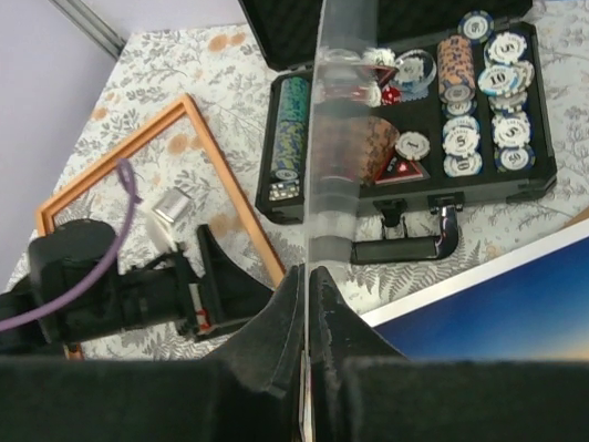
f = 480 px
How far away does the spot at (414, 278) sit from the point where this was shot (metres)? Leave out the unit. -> 0.522
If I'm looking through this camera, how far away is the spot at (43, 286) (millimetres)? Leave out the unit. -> 404
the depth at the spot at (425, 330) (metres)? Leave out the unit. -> 0.489
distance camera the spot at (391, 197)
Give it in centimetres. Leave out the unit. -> 51.2
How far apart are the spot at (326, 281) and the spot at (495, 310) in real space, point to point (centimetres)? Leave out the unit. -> 40.2
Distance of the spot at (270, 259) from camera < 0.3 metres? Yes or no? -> No.
